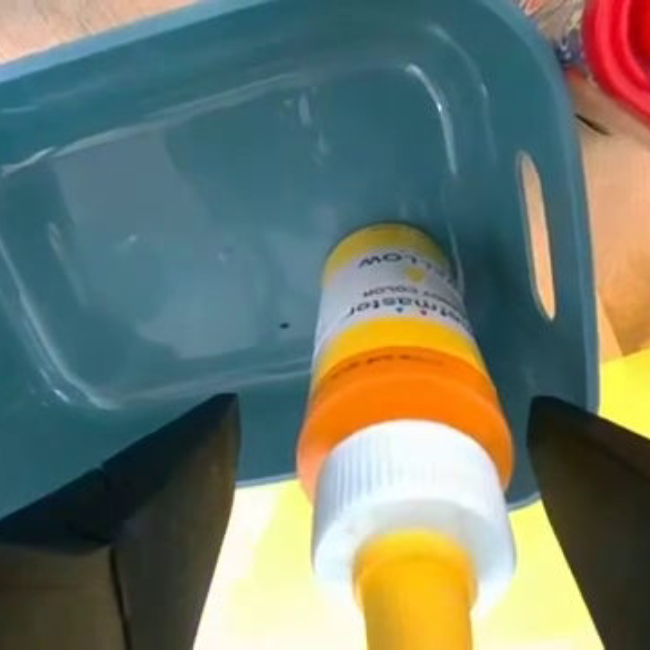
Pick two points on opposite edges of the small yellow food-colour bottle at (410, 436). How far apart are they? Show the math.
Actual span: about 3.2 cm
Endpoints: (300, 439), (509, 435)
Span in pixels = sqrt((509 - 300)^2 + (439 - 435)^2) = 209 px
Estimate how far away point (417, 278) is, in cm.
12.1
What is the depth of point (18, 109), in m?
0.137
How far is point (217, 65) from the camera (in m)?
0.138
